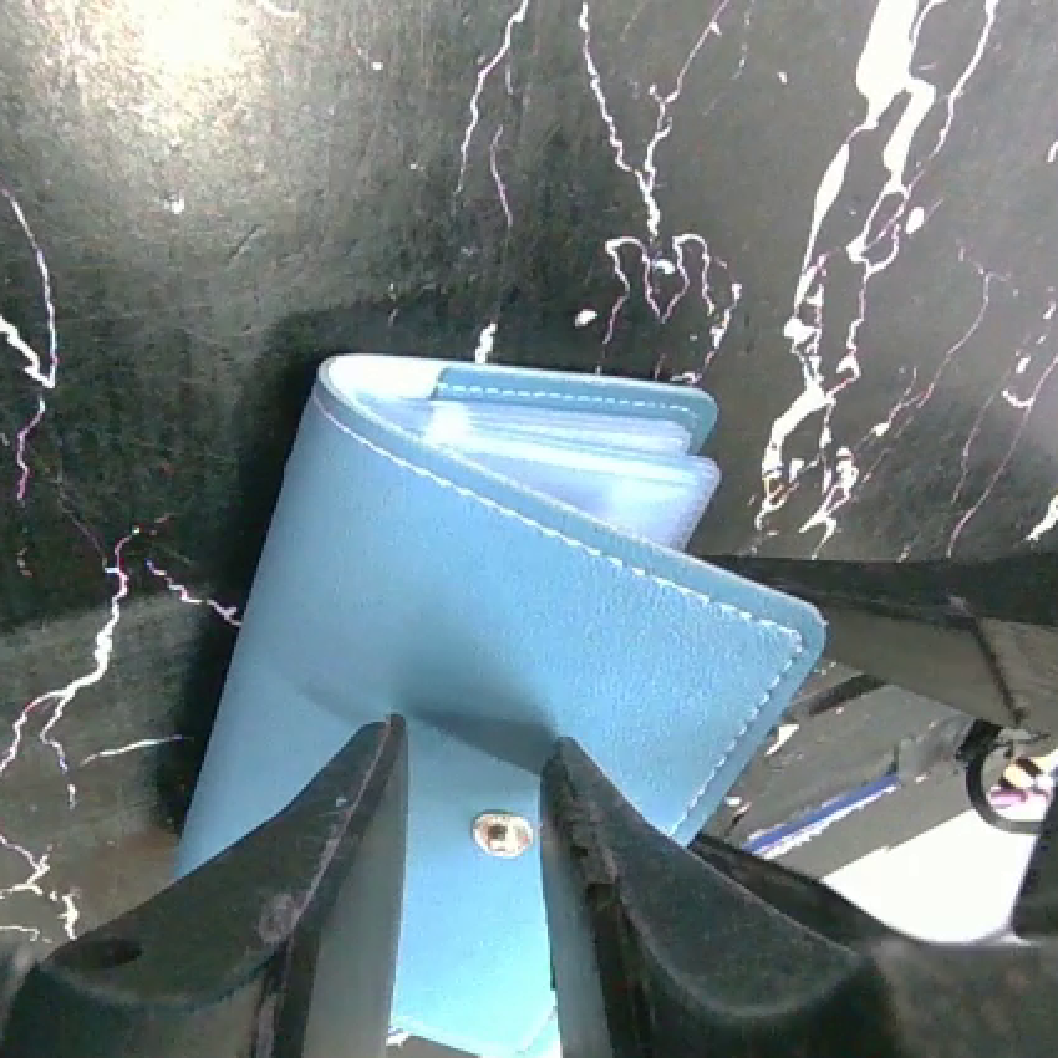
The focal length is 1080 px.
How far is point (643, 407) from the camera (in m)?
0.18
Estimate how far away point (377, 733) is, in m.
0.14
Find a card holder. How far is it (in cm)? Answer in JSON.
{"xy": [484, 598], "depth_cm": 14.1}
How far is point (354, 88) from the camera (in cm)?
12.5
